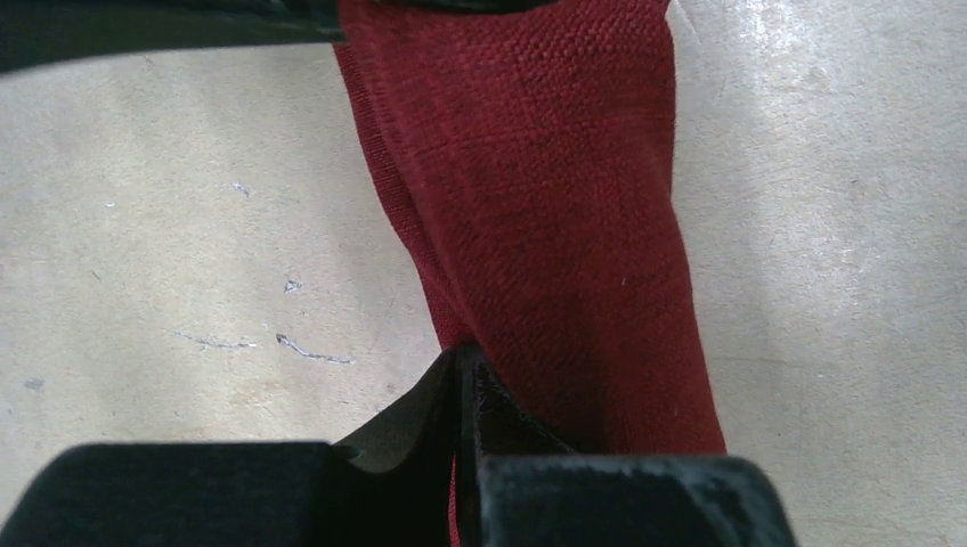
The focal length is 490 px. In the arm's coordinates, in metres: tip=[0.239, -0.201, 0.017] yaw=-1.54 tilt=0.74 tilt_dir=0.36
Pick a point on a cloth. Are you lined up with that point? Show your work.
Cloth: pixel (514, 105)
Where the gripper would land if it went straight down: (473, 354)
Error right in the picture ≈ 0.028 m
Error up in the picture ≈ 0.061 m
Picture right, in the arm's axes = (cos(yaw), sin(yaw)) = (cos(-1.54), sin(-1.54)) = (0.031, -1.000)
Picture up, in the arm's axes = (-sin(yaw), cos(yaw)) = (1.000, 0.031)
Move = error right * picture right + error up * picture up = 0.028 * (0.031, -1.000) + 0.061 * (1.000, 0.031) = (0.062, -0.026) m
Target = tip + move = (0.239, -0.201) + (0.062, -0.026) = (0.301, -0.227) m
Distance to move = sqrt(0.062^2 + (-0.026)^2) = 0.067 m
Lined up (within 0.02 m)? 0.067 >= 0.02, so no
